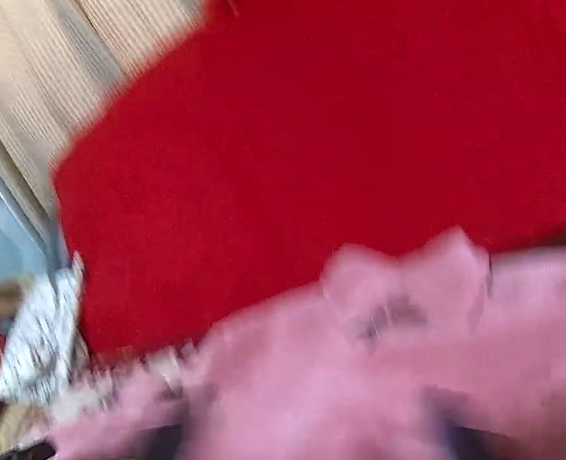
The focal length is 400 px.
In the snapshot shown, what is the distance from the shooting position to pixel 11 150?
3.814 feet

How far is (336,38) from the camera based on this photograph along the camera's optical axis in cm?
46.5

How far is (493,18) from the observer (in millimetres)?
345

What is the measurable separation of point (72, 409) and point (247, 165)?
517 mm

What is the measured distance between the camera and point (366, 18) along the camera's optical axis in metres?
0.437

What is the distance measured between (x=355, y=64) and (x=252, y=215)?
0.236 metres

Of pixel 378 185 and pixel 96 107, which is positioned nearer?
pixel 378 185

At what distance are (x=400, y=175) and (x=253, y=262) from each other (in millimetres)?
220

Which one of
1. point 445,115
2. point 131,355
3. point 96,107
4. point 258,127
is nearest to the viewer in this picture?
point 445,115

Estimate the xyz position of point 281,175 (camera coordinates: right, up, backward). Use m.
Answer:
(-0.002, 0.069, -0.501)

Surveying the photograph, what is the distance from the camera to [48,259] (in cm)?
124.7

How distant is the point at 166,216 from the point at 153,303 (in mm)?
146

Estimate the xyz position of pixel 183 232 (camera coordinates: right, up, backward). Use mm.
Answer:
(-156, -1, -603)

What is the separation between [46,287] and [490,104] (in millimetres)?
950

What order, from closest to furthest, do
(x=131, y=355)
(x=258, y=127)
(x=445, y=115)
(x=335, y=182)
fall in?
1. (x=445, y=115)
2. (x=335, y=182)
3. (x=258, y=127)
4. (x=131, y=355)

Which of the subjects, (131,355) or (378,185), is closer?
(378,185)

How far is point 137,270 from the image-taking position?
0.669 meters

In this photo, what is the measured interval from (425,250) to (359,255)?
0.246ft

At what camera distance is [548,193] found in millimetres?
309

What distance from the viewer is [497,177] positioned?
34.3cm

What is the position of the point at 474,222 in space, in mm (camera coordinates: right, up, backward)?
(185, 11, -354)

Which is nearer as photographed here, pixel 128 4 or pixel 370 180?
pixel 370 180

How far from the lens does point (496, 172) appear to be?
13.51 inches
